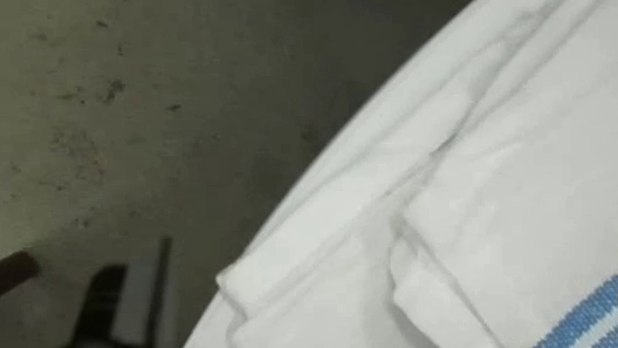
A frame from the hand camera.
Estimate the true distance between pixel x=84, y=89 and pixel x=384, y=319. Tell me briefly.
85.1 centimeters
Compute the norm of the vector from pixel x=547, y=339 to pixel x=556, y=278. Tell me briefly.
Close to 1.9 centimeters.
Does pixel x=547, y=339 fall at a range of less than 10 centimeters from the camera? True or false?
false
Depth of pixel x=49, y=229 from the viewer? Tell me briefly.
The camera is 108.7 centimeters from pixel x=49, y=229.
Can you tell if pixel x=556, y=278 is more than 60 centimeters away from the camera? True or false?
false
For this image, determine the depth of pixel x=384, y=319. Tell me briefly.
29.3 centimeters, roughly.
How long would a straight line from pixel x=31, y=248 to pixel x=49, y=229 be? Tell me briefly.
~3.7 centimeters
What's the z-distance of pixel x=501, y=9 from the camera? Tell me briefly.
It's roughly 28.5 centimeters from the lens.
